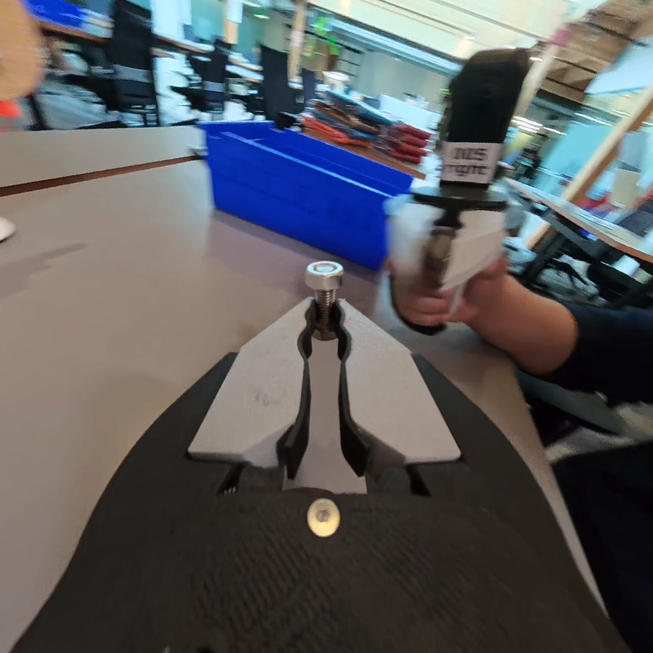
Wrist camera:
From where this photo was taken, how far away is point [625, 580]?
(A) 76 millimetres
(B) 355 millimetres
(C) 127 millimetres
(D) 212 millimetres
D
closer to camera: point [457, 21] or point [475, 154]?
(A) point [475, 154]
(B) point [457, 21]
A
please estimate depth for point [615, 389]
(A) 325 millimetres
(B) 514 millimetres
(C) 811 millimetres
A
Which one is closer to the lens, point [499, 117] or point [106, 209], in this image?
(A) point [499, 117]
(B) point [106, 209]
A
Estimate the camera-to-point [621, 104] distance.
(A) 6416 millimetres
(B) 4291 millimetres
B
